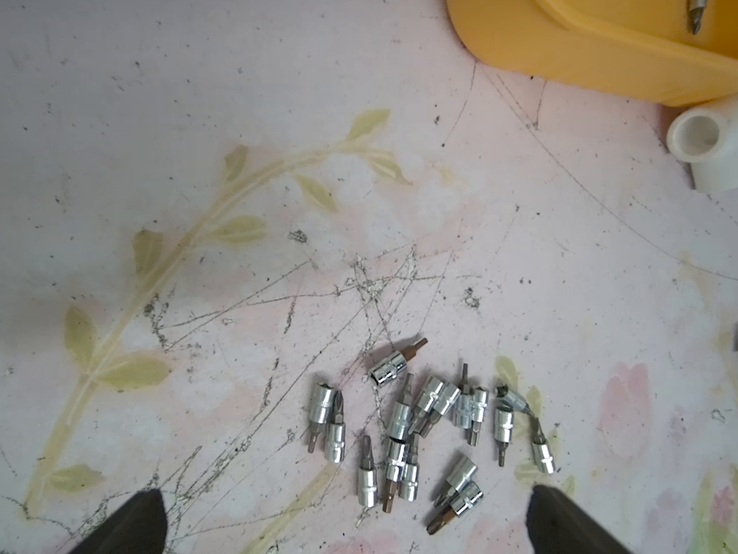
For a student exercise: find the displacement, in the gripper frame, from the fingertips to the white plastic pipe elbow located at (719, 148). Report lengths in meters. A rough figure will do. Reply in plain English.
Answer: Head 0.24 meters right, 0.05 meters up and 0.20 meters forward.
